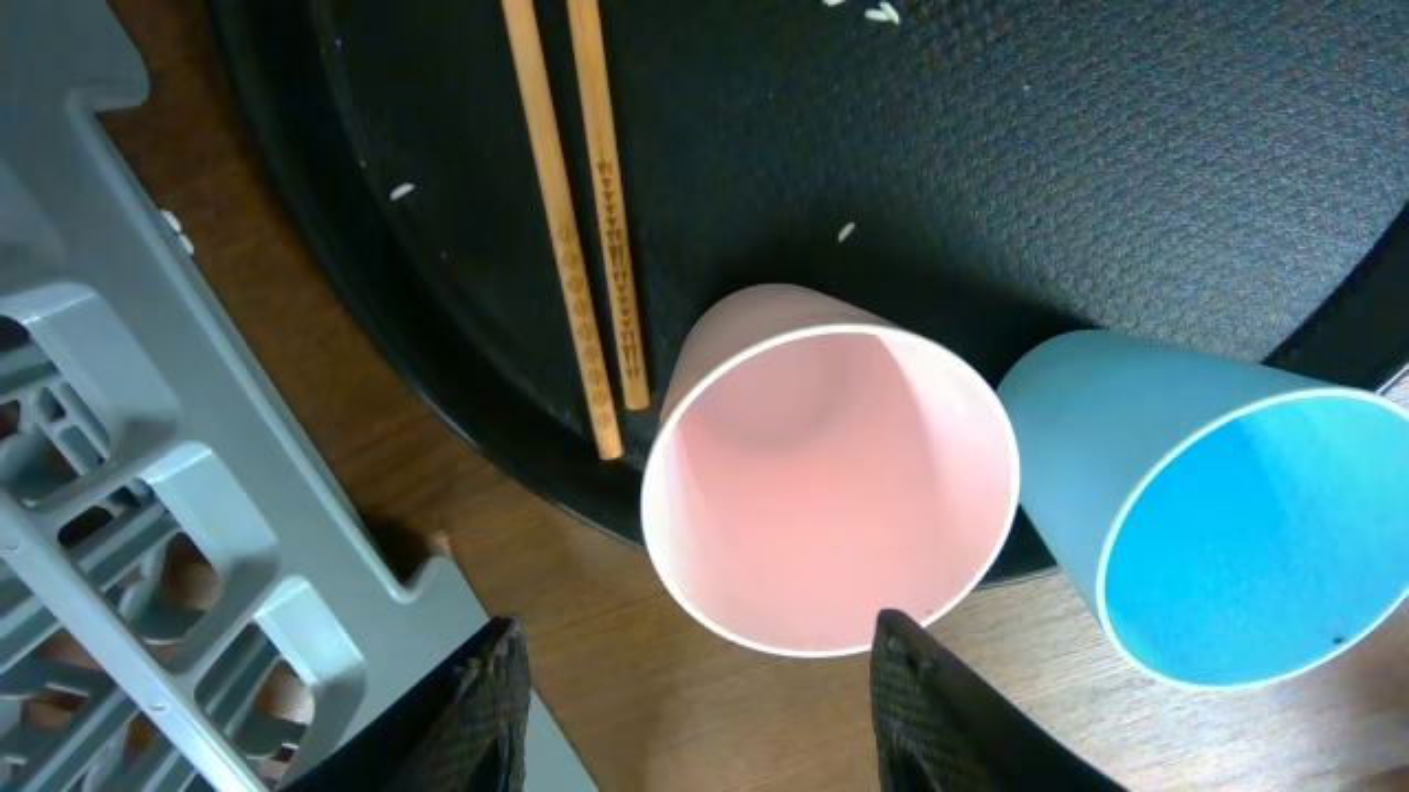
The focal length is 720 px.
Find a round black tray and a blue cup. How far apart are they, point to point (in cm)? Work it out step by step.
Round black tray: pixel (1117, 166), depth ≈ 20.6 cm
Blue cup: pixel (1216, 469), depth ≈ 20.0 cm
Gap in the image plane ≈ 9.1 cm
Depth gap = 20.6 − 20.0 = 0.6 cm
Distance = √(gap in the image plane² + depth gap²) = √(9.1² + 0.6²) = 9.1 cm
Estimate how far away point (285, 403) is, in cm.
21.2
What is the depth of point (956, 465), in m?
0.162
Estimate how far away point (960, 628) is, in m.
0.271
